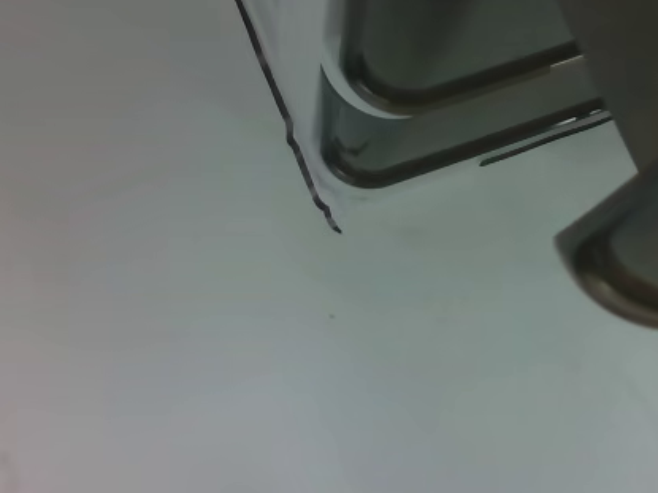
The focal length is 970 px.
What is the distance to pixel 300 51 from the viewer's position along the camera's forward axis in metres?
0.27

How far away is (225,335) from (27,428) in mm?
79

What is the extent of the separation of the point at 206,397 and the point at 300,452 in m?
0.04

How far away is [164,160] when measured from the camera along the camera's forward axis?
355 millimetres

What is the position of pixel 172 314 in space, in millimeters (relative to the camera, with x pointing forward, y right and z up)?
(353, -56, -25)

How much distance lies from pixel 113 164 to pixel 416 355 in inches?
5.10

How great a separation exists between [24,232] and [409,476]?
6.46 inches

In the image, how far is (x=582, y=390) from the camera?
0.34 metres

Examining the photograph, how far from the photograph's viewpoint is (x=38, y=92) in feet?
1.18

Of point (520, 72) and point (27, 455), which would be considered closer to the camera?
point (520, 72)

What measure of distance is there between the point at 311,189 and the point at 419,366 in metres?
0.07

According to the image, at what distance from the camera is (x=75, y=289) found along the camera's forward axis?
356 millimetres

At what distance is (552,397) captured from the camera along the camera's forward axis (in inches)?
13.33

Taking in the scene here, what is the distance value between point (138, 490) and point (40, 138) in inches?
5.20

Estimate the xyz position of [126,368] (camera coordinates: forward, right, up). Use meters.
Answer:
(0.353, -0.073, -0.044)

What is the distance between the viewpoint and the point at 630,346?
13.25 inches

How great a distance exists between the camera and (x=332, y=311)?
347mm

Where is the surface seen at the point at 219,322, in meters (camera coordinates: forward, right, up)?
(0.351, -0.039, -0.027)

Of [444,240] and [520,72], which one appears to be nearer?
[520,72]

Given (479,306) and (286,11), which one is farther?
(479,306)

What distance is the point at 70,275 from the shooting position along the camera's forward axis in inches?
14.04
